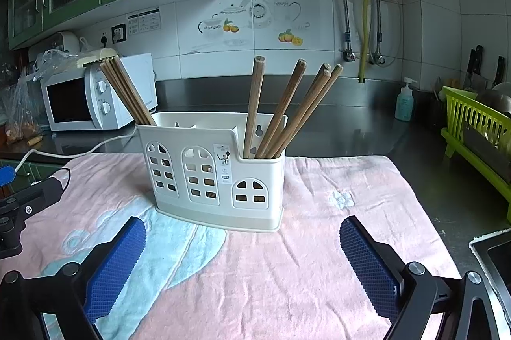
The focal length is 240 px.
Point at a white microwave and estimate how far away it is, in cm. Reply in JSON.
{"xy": [80, 99], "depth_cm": 73.8}
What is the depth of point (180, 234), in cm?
31.1
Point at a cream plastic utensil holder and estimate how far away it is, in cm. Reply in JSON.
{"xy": [203, 182], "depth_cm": 29.9}
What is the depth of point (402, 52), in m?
0.81
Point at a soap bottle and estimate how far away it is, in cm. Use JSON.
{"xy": [404, 100], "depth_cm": 73.6}
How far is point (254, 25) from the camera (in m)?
0.89
